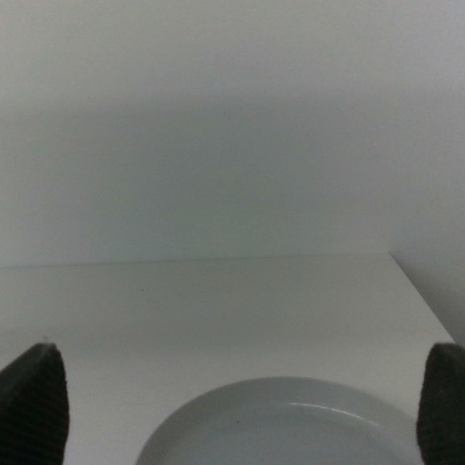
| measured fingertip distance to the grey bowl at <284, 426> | 29 centimetres |
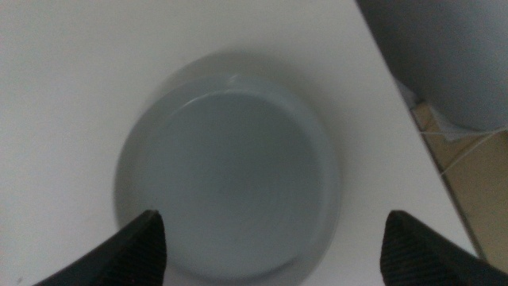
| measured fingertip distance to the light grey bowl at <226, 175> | 18 centimetres |
